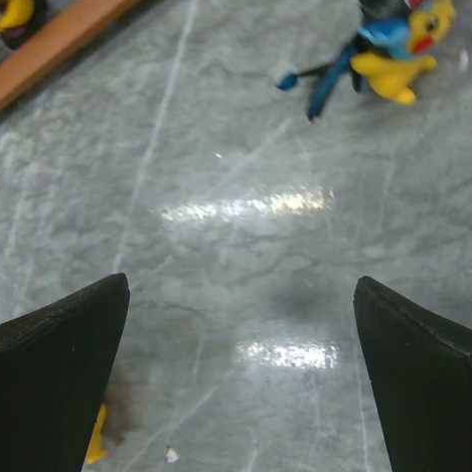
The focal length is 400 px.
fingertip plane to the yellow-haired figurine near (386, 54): 7.0 cm
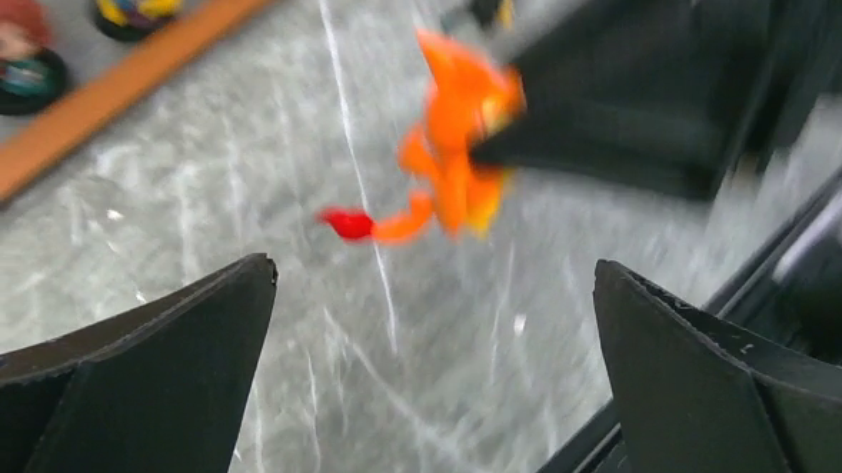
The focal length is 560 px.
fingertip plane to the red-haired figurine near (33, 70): 14.9 cm
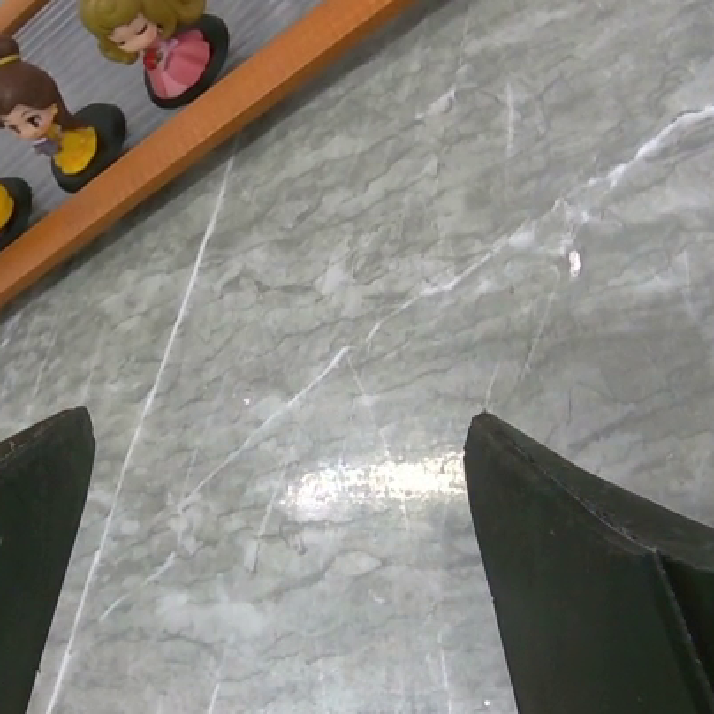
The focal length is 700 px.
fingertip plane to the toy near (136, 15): 18.8 cm
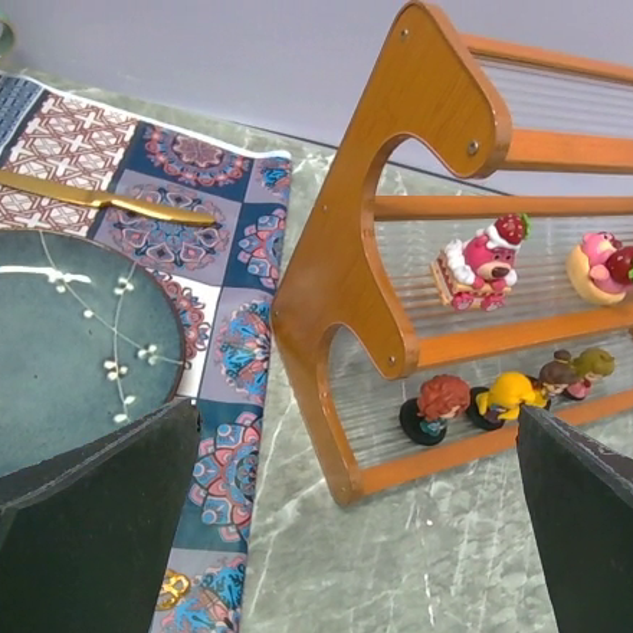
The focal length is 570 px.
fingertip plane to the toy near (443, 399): 18.2 cm
